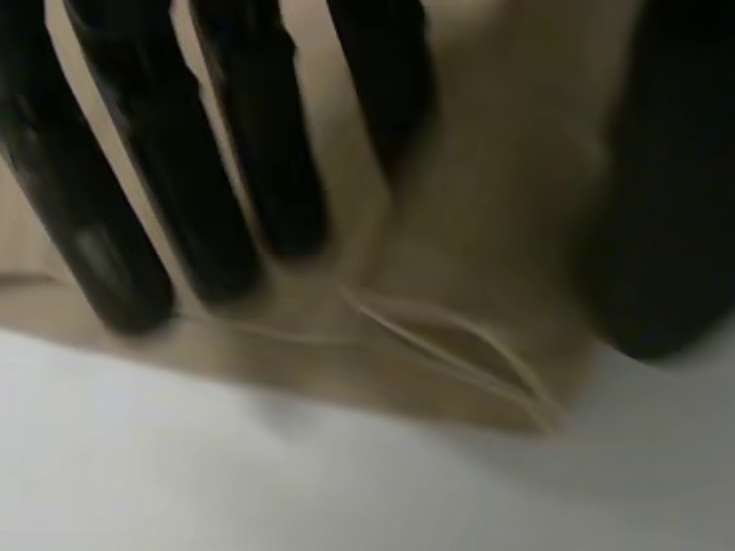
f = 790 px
What is the Euclidean distance between the point at <63, 535> and the point at <71, 447>? I need it in millimetres.
Just about 37 millimeters.
In terms of distance to the camera, which is greater: the point at <657, 503> or the point at <63, 535>?
The point at <63, 535> sits farther back.
Does the camera see the point at <687, 441> from a shorter distance than the point at <61, 451>?
Yes.
Any idea how far the point at <657, 503> is from the point at <687, 441>? I need it in millimetres.
Around 22 millimeters, point to point.
Give the depth of the point at <71, 447> relative to the camera. I need it in millimetres.
It's 328 millimeters away.
